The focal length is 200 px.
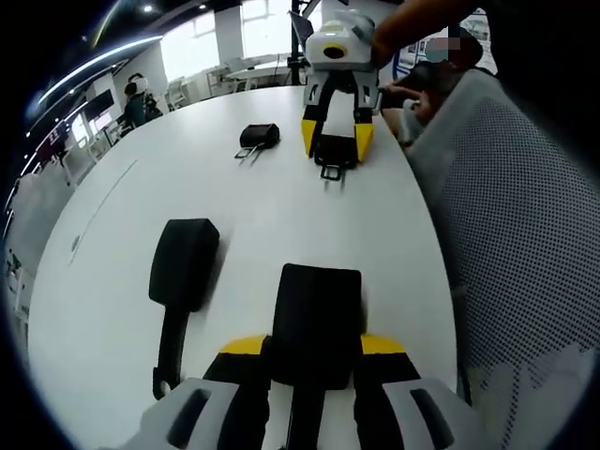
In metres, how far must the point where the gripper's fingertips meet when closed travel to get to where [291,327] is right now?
0.027

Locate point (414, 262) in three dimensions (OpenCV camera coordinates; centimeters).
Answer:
(9.0, 2.0, 15.3)

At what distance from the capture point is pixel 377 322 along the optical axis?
0.414 feet

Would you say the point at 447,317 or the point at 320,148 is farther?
the point at 320,148

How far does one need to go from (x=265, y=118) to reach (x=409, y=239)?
340 millimetres

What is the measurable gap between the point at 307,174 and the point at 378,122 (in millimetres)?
223

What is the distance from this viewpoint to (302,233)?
17.1cm

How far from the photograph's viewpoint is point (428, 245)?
0.530ft

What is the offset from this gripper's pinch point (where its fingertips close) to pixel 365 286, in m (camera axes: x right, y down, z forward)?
(0.038, -0.022, 0.027)

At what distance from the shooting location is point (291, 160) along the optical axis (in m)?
0.235

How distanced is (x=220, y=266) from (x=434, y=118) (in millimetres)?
307

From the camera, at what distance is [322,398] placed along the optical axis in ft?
0.275

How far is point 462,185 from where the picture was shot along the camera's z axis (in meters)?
0.156

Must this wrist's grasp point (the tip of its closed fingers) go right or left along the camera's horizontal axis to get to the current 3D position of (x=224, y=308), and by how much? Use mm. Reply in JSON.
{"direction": "left", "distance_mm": 68}

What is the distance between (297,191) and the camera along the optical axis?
0.201 metres

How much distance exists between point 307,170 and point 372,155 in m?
0.096

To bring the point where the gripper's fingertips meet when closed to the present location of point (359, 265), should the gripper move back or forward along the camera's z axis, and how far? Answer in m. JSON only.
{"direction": "forward", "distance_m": 0.037}

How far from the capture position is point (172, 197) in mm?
209

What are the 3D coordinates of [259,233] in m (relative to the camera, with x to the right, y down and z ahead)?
(-0.045, -0.004, 0.172)

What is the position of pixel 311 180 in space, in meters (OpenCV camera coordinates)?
(0.002, -0.064, 0.211)

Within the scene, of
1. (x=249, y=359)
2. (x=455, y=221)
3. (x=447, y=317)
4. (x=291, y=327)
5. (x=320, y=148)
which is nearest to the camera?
(x=249, y=359)

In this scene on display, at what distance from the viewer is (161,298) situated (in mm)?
114

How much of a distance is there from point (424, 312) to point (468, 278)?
0.063 m

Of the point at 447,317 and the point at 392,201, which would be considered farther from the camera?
the point at 392,201

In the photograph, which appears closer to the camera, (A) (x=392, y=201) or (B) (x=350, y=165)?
(A) (x=392, y=201)

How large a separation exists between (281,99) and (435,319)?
541 millimetres

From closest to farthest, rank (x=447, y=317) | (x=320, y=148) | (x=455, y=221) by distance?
(x=447, y=317) < (x=455, y=221) < (x=320, y=148)
